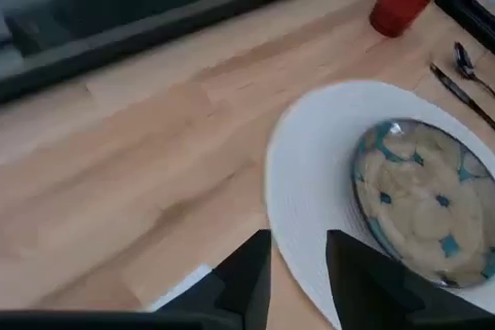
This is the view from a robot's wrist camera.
(1) What is the lateral distance, with direction, from the gripper tips to the speckled bowl seen at (x=429, y=199)?
Solution: right 18.6 cm
(2) how much further forward from the gripper tips to the speckled bowl seen at (x=429, y=199)
Solution: 28.4 cm
